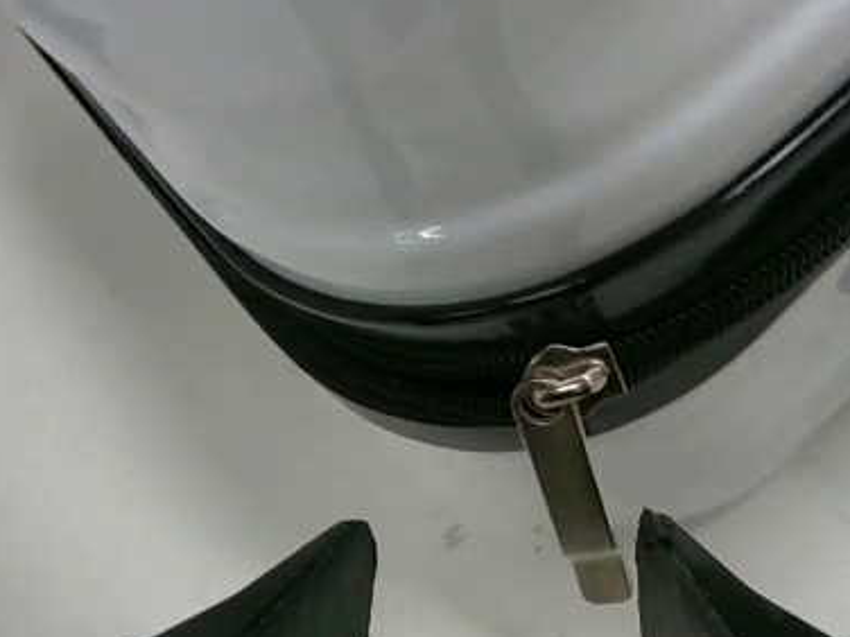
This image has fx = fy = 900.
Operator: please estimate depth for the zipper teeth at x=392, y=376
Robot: 15.7 cm
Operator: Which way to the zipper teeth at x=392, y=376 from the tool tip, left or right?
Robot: Left
